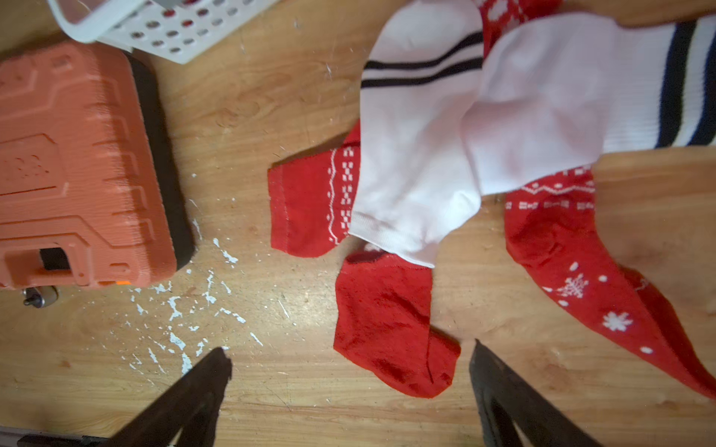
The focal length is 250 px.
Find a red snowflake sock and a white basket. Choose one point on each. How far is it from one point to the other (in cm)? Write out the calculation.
Red snowflake sock: at (386, 337), depth ≈ 22.5 cm
White basket: at (177, 33), depth ≈ 18.7 cm
Offset across the image ≈ 28.0 cm
Depth offset = 22.5 - 18.7 = 3.8 cm
Total distance = sqrt(offset across the image^2 + depth offset^2) = sqrt(28.0^2 + 3.8^2) = 28.3 cm
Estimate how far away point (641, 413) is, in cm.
20.4
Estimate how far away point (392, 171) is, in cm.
17.7
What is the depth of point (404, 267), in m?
0.21
